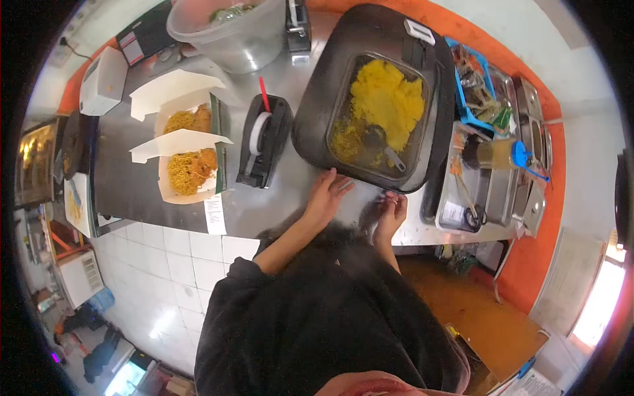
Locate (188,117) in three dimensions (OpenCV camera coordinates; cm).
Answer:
(-34.1, -20.7, 39.9)

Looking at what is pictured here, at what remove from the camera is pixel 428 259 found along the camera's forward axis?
3.455 ft

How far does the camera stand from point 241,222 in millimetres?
512

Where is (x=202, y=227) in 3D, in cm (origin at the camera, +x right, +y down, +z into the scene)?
(-32.7, 7.7, 47.4)

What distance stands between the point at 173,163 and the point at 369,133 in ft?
1.656

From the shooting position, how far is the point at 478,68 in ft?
1.282

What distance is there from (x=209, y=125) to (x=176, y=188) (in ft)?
0.639

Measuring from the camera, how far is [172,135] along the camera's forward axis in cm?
33.6

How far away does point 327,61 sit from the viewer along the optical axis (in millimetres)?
394

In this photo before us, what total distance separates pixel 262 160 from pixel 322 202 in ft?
0.488

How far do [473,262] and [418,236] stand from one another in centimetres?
86.8

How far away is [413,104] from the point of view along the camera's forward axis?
404 millimetres

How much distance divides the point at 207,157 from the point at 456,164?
0.671m

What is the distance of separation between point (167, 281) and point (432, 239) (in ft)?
7.031

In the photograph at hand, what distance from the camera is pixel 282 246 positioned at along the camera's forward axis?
0.360 metres

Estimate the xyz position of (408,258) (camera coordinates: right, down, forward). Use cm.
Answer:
(49.8, 34.7, 107.1)

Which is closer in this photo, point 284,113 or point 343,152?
point 284,113

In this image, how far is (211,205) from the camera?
47.0 centimetres

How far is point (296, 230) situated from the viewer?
366 mm
